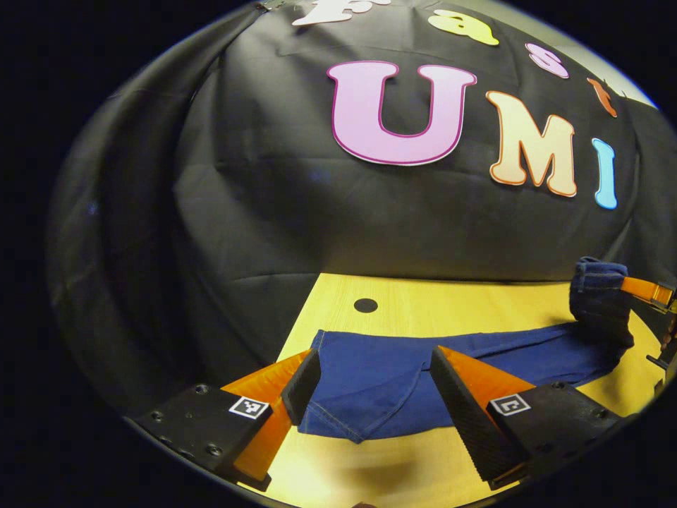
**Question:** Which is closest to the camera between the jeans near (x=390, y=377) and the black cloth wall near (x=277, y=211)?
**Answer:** the jeans

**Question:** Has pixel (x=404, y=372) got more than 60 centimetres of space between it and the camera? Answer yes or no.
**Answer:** no

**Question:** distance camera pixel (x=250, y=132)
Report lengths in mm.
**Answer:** about 449 millimetres

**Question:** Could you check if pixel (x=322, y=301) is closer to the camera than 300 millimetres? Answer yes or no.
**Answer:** no

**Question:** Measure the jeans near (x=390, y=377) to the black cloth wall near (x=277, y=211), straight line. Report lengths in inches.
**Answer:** about 18.9 inches

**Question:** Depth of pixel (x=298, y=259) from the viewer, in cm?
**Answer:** about 61.5 centimetres

